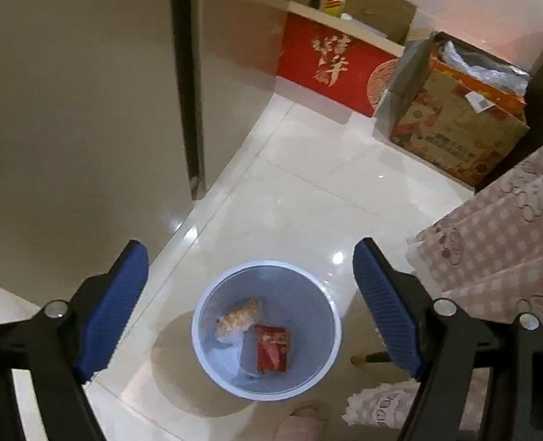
### Which is nearest the camera out of the surface at (283, 363) and the surface at (397, 55)? Reply in plain English.
Comparing the surface at (283, 363) with the surface at (397, 55), the nearer to the camera is the surface at (283, 363).

### between the surface at (224, 224) and the surface at (183, 175) which is further from camera
Reply in plain English.
Checking the surface at (224, 224) against the surface at (183, 175), the farther from the camera turns out to be the surface at (224, 224).

### From this vantage point, how far off is the surface at (434, 274)? Reply in plain English.
The surface at (434, 274) sits 47 cm from the camera.

### From the camera, how far is the surface at (483, 95)? Reply in plain English.
The surface at (483, 95) has a depth from the camera of 77 cm.

